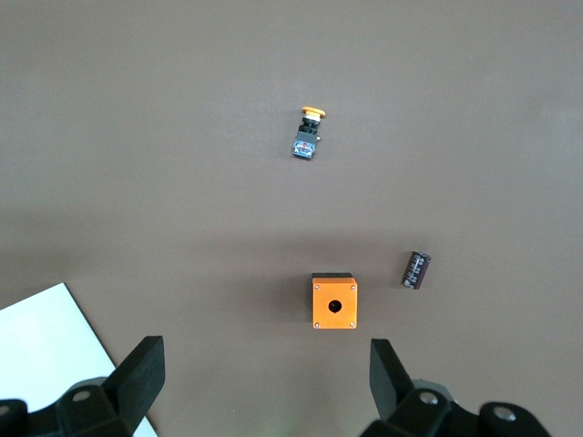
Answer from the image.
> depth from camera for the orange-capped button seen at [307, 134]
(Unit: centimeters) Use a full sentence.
The camera is separated from the orange-capped button seen at [307, 134] by 57.2 centimeters.
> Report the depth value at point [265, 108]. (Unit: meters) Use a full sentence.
The camera is separated from point [265, 108] by 0.594 meters.
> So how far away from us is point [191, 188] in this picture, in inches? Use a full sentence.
Point [191, 188] has a depth from the camera of 24.2 inches.
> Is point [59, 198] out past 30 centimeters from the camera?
Yes.
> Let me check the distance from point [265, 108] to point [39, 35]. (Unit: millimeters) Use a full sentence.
A string stretched from point [265, 108] to point [39, 35] would measure 393 millimeters.
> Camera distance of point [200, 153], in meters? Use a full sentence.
Point [200, 153] sits 0.606 meters from the camera.
